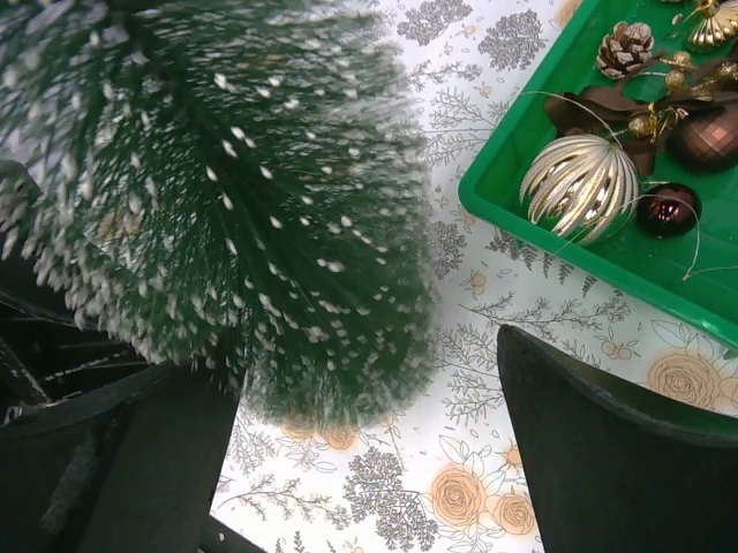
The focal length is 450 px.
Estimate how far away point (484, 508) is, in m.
0.32
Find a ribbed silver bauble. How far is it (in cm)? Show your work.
Location: (580, 189)
Edge pixels: (533, 162), (634, 213)
Span in pixels = sqrt((634 - 533)^2 + (213 - 162)^2) = 113 px
Real span ≈ 7.1 cm
Distance = focal length * real span / span in pixels = 450 * 7.1 / 113 = 28.3 cm
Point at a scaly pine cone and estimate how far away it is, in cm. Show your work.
Location: (626, 48)
Edge pixels: (611, 34), (640, 64)
Span in pixels = sqrt((640 - 611)^2 + (64 - 34)^2) = 42 px
Real span ≈ 3.1 cm
Distance = focal length * real span / span in pixels = 450 * 3.1 / 42 = 33.2 cm
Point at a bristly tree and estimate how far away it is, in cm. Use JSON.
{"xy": [224, 213], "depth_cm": 8.4}
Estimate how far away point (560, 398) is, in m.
0.10
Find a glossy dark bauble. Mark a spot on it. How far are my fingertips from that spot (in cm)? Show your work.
Where the fingertips would meet: at (368, 340), depth ≈ 14.9 cm
Glossy dark bauble: at (662, 216), depth ≈ 29.7 cm
Ahead = object depth - fingertip depth = 29.7 - 14.9 = 14.8 cm
Right of the fingertips ≈ 19.4 cm
Down from the fingertips ≈ -6.3 cm
Distance = sqrt(ahead^2 + right^2 + down^2) = sqrt(14.8^2 + 19.4^2 + (-6.3)^2) = 25.2 cm
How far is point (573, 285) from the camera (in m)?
0.34
